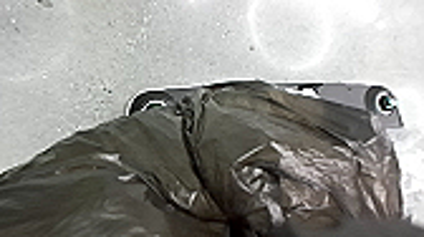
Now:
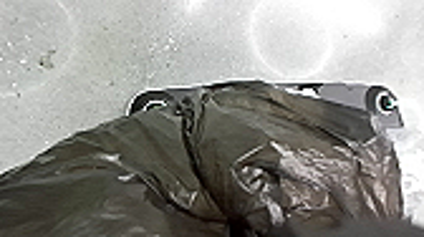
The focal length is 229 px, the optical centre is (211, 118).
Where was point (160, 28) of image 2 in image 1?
[158, 27]
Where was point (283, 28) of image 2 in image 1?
[283, 28]
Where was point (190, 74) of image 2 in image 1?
[190, 74]
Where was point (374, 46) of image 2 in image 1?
[374, 45]
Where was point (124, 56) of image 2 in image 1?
[123, 55]
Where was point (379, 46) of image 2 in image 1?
[379, 45]
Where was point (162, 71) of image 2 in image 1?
[161, 71]
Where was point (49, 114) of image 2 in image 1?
[46, 114]
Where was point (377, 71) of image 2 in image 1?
[376, 71]
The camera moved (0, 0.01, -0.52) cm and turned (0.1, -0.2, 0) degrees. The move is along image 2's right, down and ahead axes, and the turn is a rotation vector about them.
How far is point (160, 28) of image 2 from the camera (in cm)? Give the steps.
Same point in image 1: (158, 27)
Lens distortion: small
Without the rotation = (158, 27) rotated by (-0.1, 0.2, 0) degrees = (159, 28)
Shift in x = 159 − 160 = -1 px, too small to triangulate
Depth by eye ≈ 76.2 cm
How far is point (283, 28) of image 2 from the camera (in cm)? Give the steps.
Same point in image 1: (283, 28)
Lens distortion: small
Without the rotation = (283, 28) rotated by (-0.1, 0.2, 0) degrees = (284, 28)
Shift in x = 284 − 283 = 1 px, too small to triangulate
Depth by eye ≈ 89.1 cm
